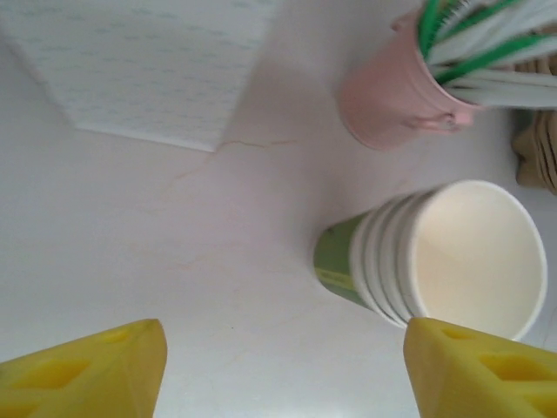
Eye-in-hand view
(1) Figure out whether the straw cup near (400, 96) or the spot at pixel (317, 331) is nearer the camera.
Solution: straw cup near (400, 96)
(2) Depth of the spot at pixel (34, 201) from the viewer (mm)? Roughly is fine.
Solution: 252
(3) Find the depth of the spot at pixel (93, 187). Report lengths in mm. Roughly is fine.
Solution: 266
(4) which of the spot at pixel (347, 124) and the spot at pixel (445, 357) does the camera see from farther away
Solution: spot at pixel (347, 124)
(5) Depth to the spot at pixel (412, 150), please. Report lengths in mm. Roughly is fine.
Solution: 367
